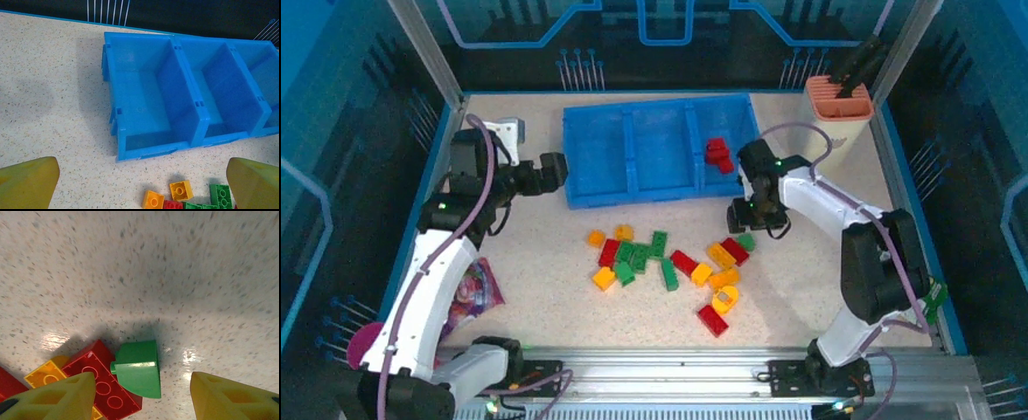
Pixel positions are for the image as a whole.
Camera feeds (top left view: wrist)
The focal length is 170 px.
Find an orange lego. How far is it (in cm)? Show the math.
Location: (181, 189)
Edge pixels: (170, 193), (191, 189)
Size in pixels = √((191 − 170)² + (193 − 189)²) = 21 px
Physical size ≈ 4.0 cm
Distance = focal length × physical size ÷ size in pixels = 170 × 4.0 ÷ 21 = 32.4 cm
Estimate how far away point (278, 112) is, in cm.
44.3
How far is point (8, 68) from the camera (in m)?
0.37
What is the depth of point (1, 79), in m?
0.35
